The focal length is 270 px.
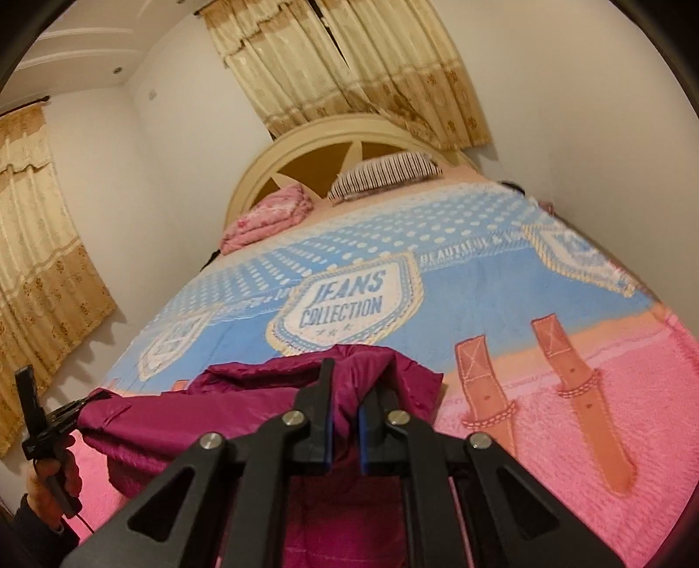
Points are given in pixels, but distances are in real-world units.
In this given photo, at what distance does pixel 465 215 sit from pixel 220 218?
183.6cm

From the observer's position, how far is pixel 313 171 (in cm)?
157.5

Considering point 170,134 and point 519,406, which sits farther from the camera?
point 170,134

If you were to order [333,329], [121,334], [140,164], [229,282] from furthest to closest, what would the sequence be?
1. [140,164]
2. [121,334]
3. [229,282]
4. [333,329]

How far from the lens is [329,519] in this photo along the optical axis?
14.3 cm

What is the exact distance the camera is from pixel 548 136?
3.672 ft

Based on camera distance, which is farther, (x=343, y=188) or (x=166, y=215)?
(x=166, y=215)

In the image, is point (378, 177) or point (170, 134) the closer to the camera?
point (378, 177)

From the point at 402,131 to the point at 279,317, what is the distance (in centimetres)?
138.1

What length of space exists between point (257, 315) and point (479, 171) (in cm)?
158.0

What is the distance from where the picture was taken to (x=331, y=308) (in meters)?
0.495

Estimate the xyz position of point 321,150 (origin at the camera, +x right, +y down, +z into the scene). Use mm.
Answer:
(-140, -922, 1484)

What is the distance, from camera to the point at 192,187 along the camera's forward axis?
1775 mm

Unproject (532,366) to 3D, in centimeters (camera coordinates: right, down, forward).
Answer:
(21.0, 7.5, 24.1)

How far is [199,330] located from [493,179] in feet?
5.742

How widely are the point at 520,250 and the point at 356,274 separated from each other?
0.343m

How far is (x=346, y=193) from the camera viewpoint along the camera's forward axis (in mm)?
1328

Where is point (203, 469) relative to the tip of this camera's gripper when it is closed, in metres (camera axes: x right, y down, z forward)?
(-0.038, 0.009, -0.076)

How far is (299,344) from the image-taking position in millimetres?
430

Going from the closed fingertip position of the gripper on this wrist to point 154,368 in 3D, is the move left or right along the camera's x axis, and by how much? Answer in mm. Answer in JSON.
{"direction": "left", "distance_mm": 488}

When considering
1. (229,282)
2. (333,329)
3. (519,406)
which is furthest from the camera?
(229,282)

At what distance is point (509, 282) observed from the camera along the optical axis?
359 millimetres

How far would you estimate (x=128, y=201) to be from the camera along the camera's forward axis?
1.495 m

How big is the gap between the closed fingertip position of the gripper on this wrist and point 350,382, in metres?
0.035

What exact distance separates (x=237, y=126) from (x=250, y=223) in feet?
2.705

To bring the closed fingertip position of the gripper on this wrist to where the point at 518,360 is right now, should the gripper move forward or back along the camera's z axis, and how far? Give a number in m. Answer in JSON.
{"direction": "forward", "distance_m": 0.126}

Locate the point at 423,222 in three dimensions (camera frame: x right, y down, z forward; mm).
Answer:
(222, -217, 717)
